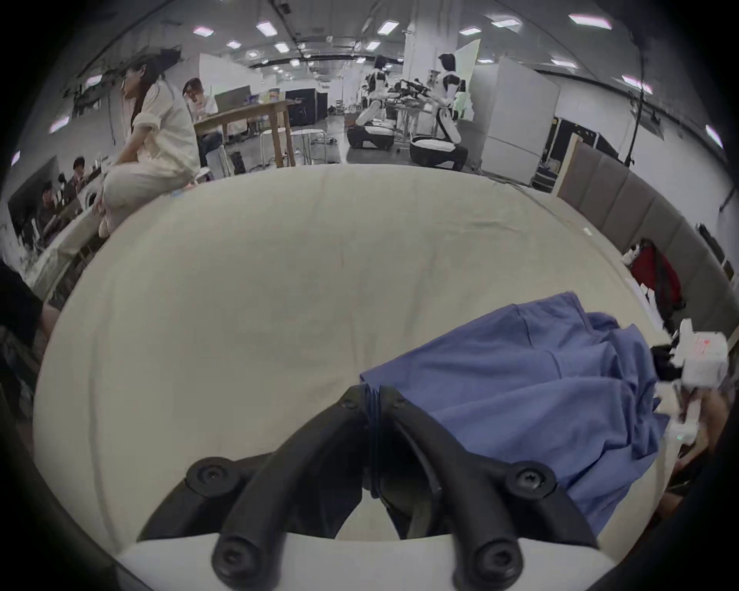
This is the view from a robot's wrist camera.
Input: I need to know which of the surface at column 527, row 437 and the surface at column 336, row 147 is farther from the camera.
Output: The surface at column 336, row 147
Input: Which is nearer in depth, the surface at column 390, row 266 or the surface at column 400, row 361?
Output: The surface at column 400, row 361
Input: What's the range from the camera to the surface at column 299, row 326?
Output: 23.2 centimeters
Input: What's the distance from my viewpoint to the surface at column 229, row 287?
Output: 26.4 centimeters
